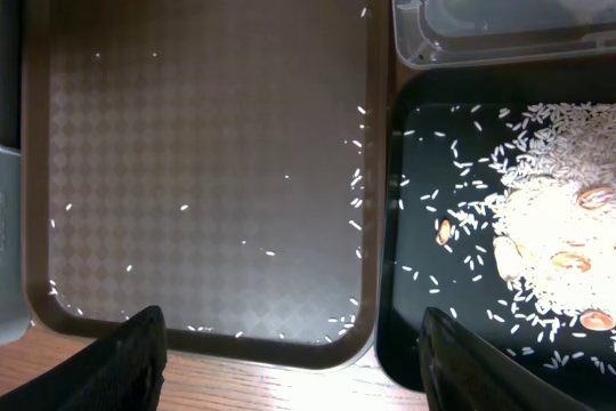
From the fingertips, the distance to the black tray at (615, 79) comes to 25 cm.
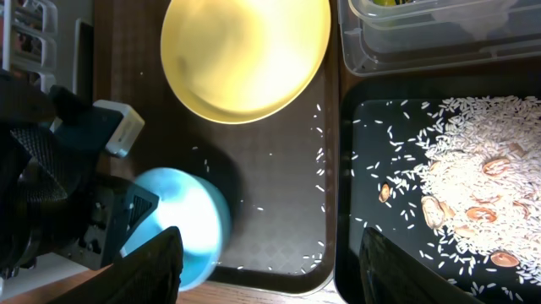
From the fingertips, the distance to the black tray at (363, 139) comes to 19 cm.
